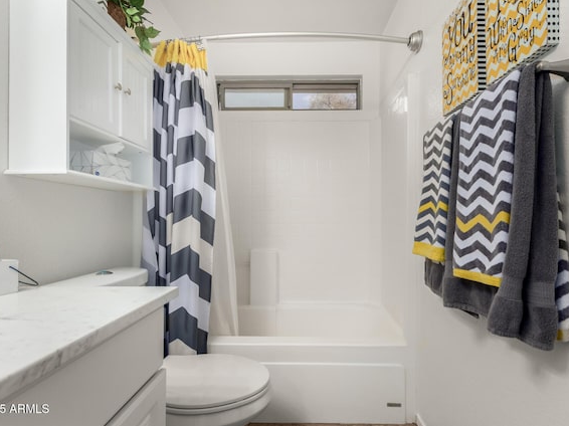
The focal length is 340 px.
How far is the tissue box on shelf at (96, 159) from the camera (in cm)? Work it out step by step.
Opposite edges: (69, 164), (131, 164)
Actual size ≈ 23.2 cm
Size in pixels = 131 - 69 = 62 px
Depth = focal length × actual size / size in pixels = 340 × 23.2 / 62 = 127.2 cm
